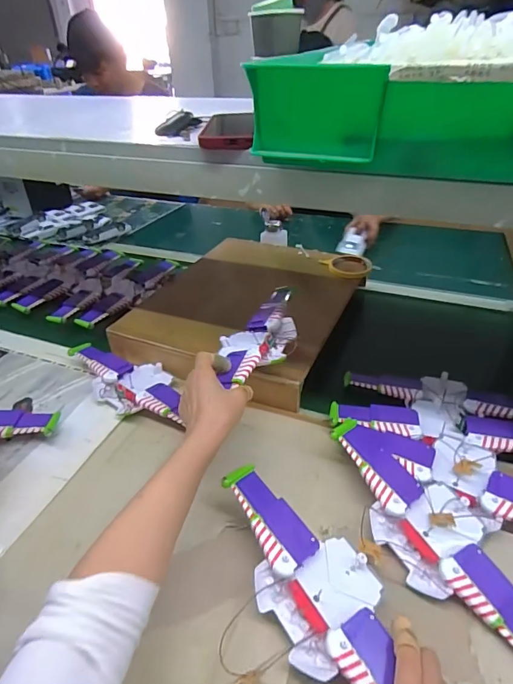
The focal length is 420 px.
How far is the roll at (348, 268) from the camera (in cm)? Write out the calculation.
Endpoints: (319, 263), (372, 267)
Actual size ~ 11.0 cm
Size in the image = sqrt((372 - 319)**2 + (267 - 263)**2) = 53 px
Depth = focal length * actual size / size in the image = 420 * 11.0 / 53 = 87.2 cm
